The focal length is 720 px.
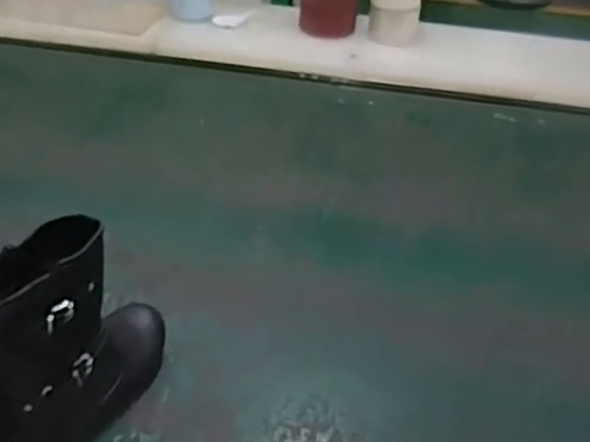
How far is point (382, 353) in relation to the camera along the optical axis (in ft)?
2.33

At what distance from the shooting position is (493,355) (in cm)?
72.6

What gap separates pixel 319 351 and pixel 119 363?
0.643 feet

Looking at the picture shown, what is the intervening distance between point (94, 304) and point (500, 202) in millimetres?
582

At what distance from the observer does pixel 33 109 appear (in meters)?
1.09

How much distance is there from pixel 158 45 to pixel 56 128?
0.911ft

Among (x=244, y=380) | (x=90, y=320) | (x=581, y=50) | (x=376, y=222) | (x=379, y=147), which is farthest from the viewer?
(x=581, y=50)

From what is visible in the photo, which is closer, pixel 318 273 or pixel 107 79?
pixel 318 273

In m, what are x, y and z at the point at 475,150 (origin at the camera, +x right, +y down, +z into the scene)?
(0.261, -0.102, 1.050)

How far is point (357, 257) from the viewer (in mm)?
837

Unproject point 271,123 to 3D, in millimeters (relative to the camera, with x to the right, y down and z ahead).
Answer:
(-35, -145, 1073)

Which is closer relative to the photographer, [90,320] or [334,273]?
[90,320]

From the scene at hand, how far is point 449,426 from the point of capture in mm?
638

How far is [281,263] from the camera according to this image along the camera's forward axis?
2.692 ft

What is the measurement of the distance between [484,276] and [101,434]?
1.502 feet

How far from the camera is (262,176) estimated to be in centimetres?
95.8

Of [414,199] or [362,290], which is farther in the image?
[414,199]

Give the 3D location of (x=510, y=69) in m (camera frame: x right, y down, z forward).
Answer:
(0.379, -0.268, 1.277)

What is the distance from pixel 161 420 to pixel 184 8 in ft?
2.82

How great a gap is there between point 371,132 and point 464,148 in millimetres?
139

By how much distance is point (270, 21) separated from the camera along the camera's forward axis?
1301mm

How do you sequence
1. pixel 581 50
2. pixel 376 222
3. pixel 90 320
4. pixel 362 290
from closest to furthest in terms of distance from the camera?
pixel 90 320 < pixel 362 290 < pixel 376 222 < pixel 581 50

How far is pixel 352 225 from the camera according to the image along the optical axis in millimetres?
886
